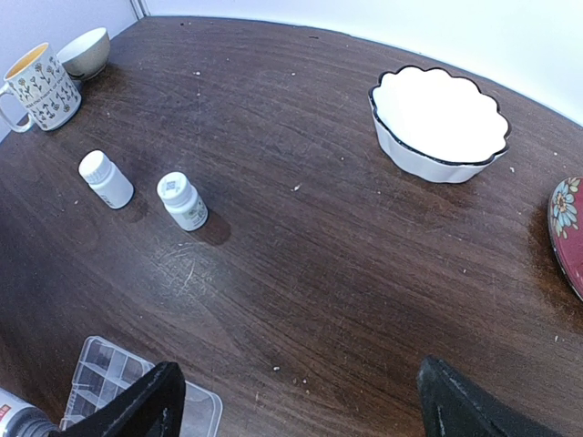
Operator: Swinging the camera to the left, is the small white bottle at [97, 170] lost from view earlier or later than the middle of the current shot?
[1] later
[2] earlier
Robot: [1]
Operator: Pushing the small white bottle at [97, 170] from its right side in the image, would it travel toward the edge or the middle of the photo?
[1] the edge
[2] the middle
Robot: [1]
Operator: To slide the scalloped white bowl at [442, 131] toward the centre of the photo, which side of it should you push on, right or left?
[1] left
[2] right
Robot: [2]
